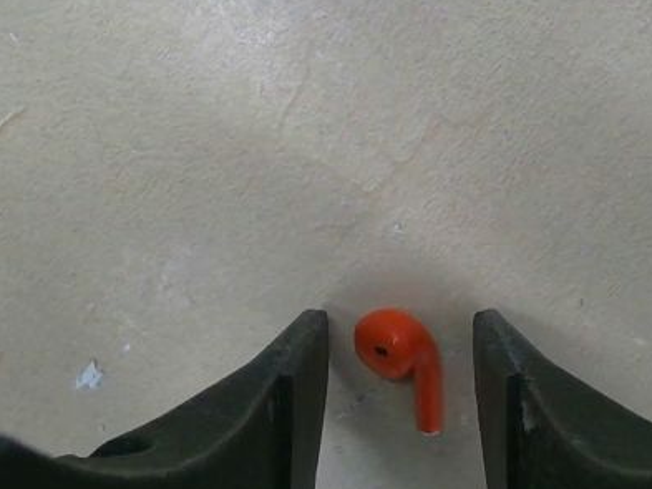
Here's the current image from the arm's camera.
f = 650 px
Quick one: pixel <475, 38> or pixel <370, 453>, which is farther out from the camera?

Pixel <370, 453>.

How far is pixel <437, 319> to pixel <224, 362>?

About 5.2 centimetres.

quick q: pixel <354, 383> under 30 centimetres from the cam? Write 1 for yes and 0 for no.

1

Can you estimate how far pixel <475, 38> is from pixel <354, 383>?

About 8.4 centimetres.

